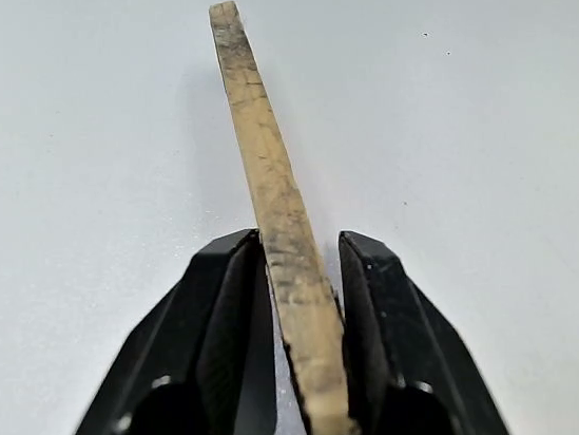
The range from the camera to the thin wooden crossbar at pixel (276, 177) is 3 inches.
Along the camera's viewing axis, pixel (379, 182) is 4 inches out.
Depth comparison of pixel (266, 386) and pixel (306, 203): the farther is pixel (306, 203).
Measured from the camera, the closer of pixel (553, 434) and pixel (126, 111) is pixel (553, 434).
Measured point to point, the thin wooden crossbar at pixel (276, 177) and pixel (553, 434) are 4 inches apart.
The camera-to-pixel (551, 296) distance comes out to 4 inches.
